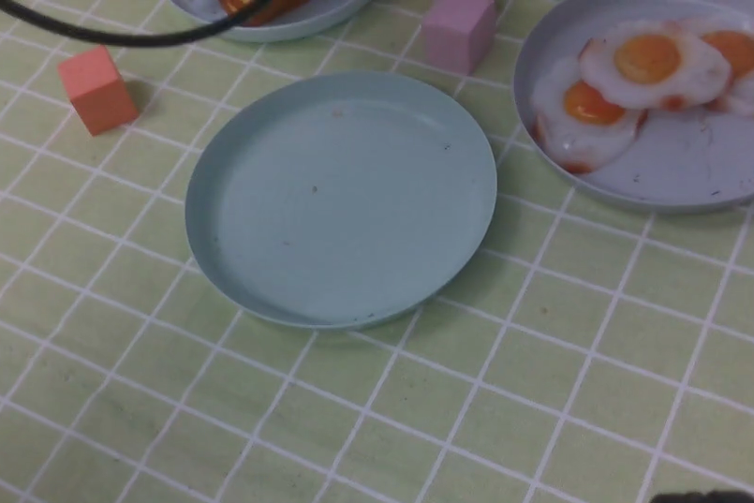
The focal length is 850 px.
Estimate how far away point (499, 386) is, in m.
0.453
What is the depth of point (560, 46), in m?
0.554
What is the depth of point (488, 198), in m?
0.496
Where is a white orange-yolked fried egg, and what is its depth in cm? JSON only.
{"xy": [653, 68], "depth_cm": 51.6}
